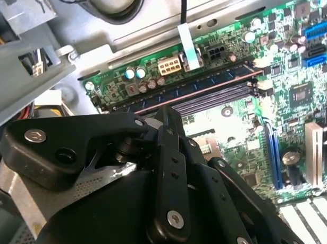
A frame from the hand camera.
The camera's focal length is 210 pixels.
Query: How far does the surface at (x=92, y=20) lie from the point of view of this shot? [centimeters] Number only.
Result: 18.6
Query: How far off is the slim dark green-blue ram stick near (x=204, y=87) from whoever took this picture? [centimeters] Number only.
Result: 17.0
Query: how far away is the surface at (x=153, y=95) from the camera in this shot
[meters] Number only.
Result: 0.191
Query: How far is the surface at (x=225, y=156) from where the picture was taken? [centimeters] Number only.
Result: 24.3
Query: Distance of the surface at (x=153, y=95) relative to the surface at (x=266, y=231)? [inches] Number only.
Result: 5.4
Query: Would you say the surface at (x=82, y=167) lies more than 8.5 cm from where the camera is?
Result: No
